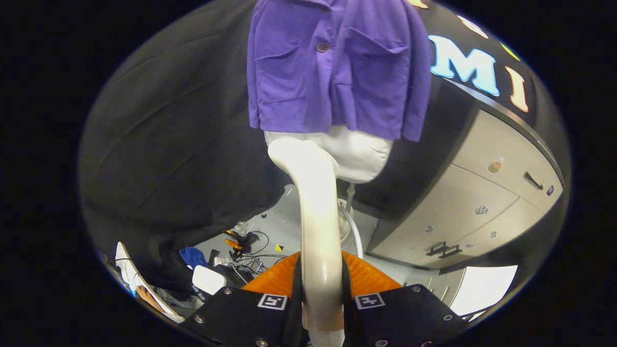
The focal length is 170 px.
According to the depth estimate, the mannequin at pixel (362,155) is 30.3 cm from the camera.
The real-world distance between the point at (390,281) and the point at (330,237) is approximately 5.8 cm.
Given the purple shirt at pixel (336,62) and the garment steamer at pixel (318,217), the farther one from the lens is the purple shirt.
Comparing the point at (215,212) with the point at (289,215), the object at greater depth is the point at (289,215).
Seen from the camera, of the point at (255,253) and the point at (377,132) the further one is the point at (255,253).
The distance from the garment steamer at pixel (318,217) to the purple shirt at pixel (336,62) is 25.5 cm.
